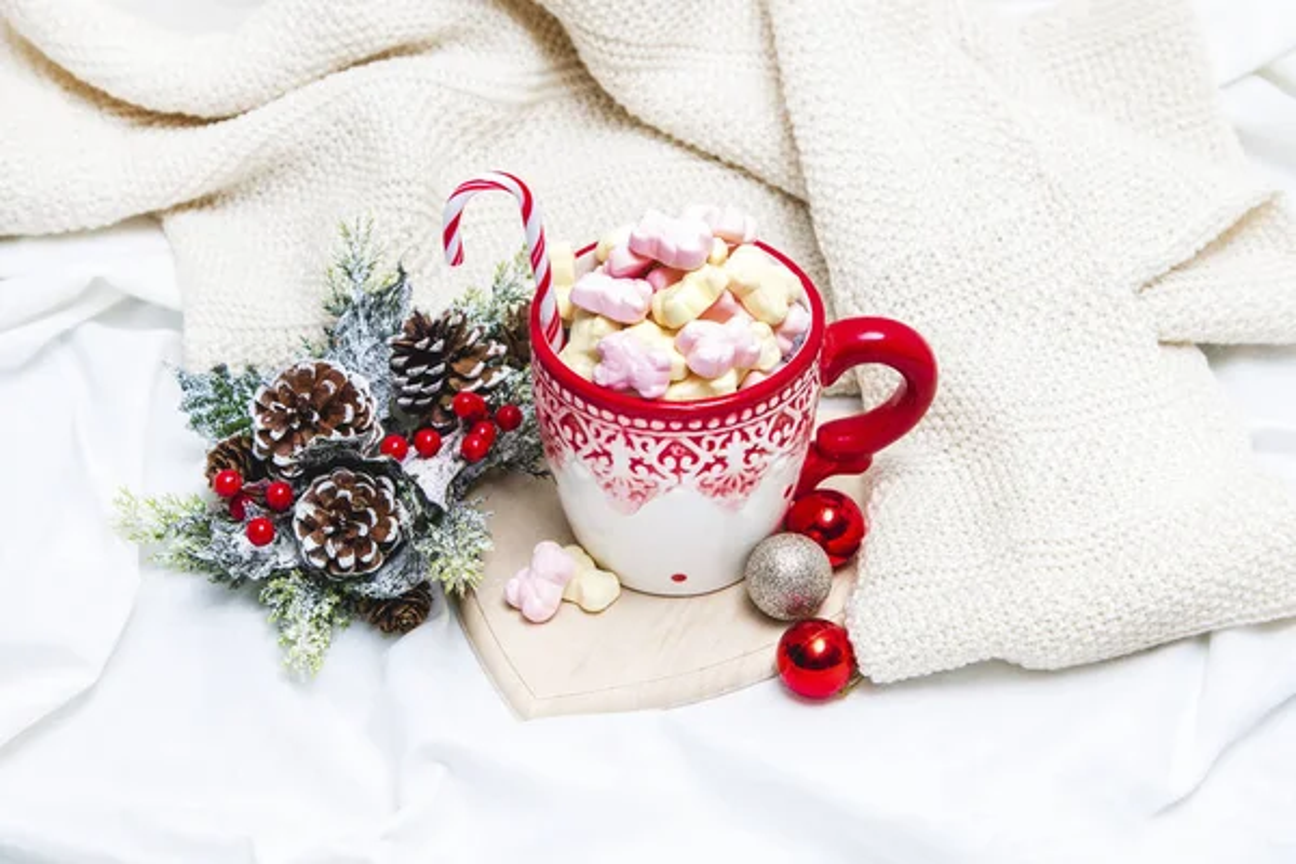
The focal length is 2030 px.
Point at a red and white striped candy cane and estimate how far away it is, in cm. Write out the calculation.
Location: (528, 227)
Opposite edges: (467, 182), (560, 348)
Size in the image = √((560 - 467)² + (348 - 182)²) = 190 px
True size ≈ 6.2 cm
Distance from the camera = focal length × true size / size in the image = 2030 × 6.2 / 190 = 66.2 cm
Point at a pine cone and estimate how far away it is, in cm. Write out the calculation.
Location: (309, 411)
Opposite edges: (253, 437), (368, 387)
Size in the image = √((368 - 253)² + (437 - 387)²) = 125 px
True size ≈ 4.2 cm
Distance from the camera = focal length × true size / size in the image = 2030 × 4.2 / 125 = 68.2 cm
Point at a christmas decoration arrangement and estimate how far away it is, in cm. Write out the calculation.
Location: (357, 459)
Opposite edges: (223, 584), (530, 281)
Size in the image = √((530 - 223)² + (584 - 281)²) = 431 px
True size ≈ 14.8 cm
Distance from the camera = focal length × true size / size in the image = 2030 × 14.8 / 431 = 69.7 cm
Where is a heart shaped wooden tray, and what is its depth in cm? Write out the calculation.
Location: (614, 636)
Opposite edges: (463, 601), (839, 618)
Size in the image = √((839 - 463)² + (618 - 601)²) = 376 px
True size ≈ 12.8 cm
Distance from the camera = focal length × true size / size in the image = 2030 × 12.8 / 376 = 69.1 cm
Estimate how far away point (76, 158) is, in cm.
81.9
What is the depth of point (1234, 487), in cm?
69.6
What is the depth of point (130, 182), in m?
0.81
